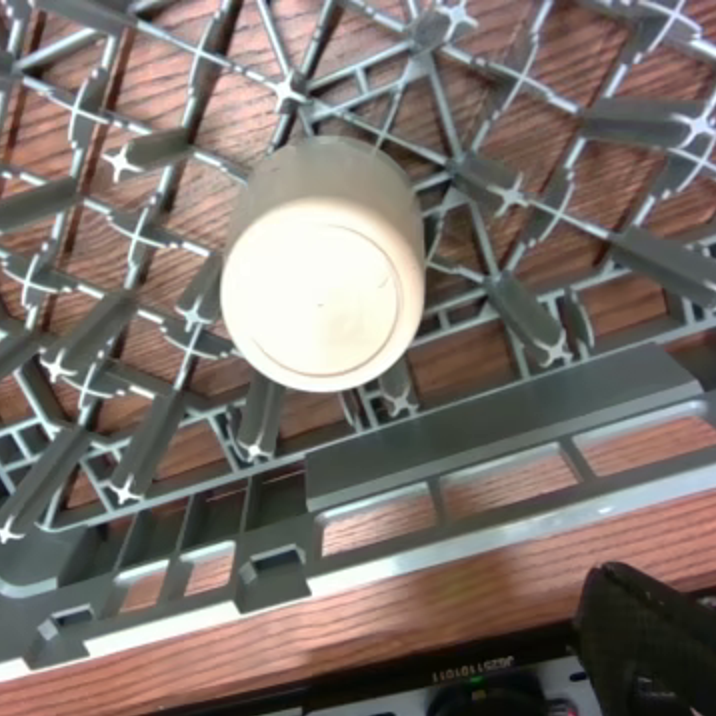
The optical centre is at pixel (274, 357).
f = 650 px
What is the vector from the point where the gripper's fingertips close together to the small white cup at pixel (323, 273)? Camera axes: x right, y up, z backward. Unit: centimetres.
[1.3, 5.7, -7.9]
